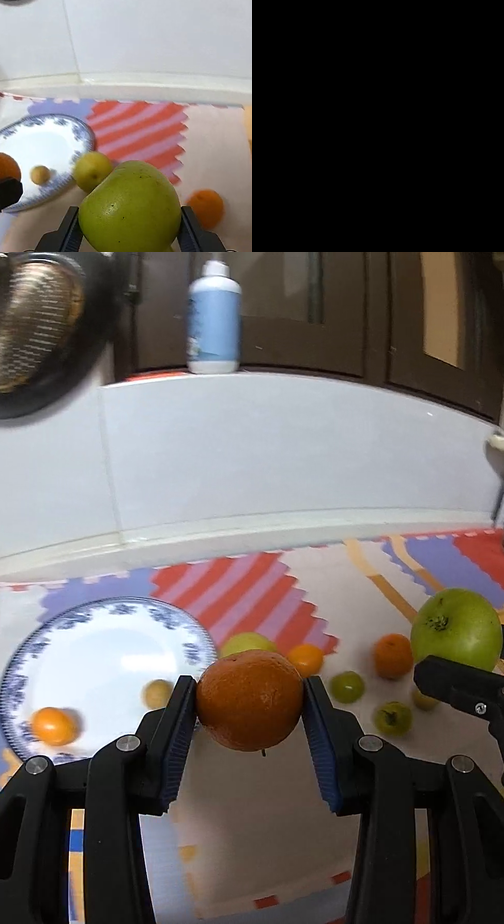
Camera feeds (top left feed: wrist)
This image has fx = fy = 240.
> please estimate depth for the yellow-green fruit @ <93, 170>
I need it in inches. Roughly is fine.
10
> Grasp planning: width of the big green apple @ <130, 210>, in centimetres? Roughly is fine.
5
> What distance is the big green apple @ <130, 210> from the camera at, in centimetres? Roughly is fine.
10
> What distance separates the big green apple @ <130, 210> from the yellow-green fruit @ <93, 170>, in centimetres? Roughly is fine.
17
